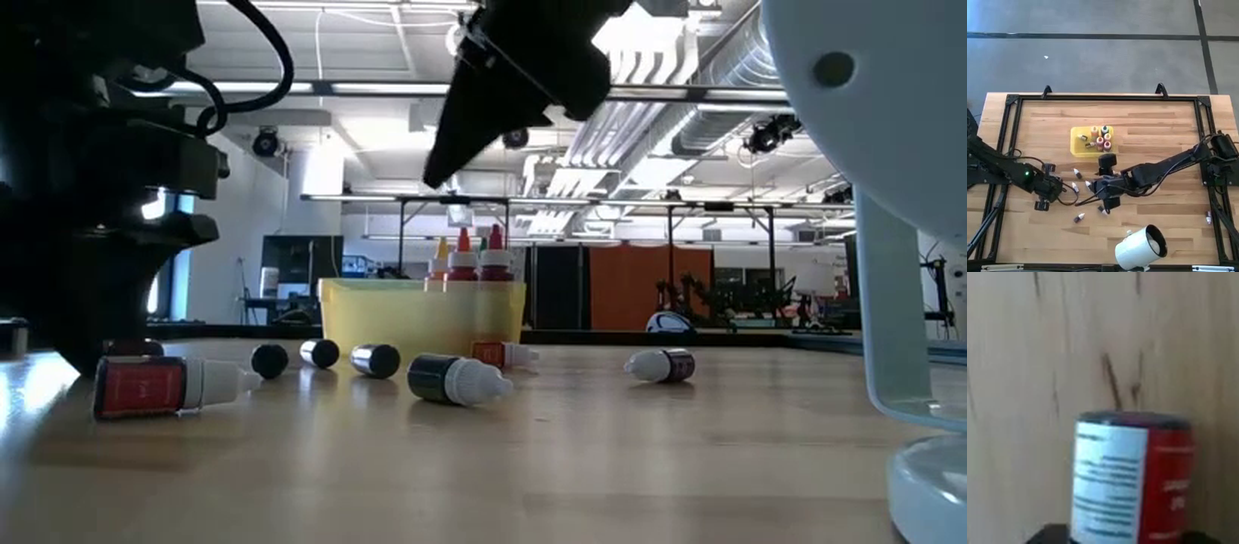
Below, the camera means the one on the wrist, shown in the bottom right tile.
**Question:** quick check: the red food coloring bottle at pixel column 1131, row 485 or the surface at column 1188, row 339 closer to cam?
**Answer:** The red food coloring bottle at pixel column 1131, row 485

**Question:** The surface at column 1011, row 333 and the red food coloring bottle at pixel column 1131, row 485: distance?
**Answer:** 4.2 cm

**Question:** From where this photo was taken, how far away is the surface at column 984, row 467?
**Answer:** 11.2 cm

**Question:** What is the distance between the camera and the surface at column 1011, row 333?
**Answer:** 11.2 cm

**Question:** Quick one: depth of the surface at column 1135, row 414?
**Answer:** 9.6 cm

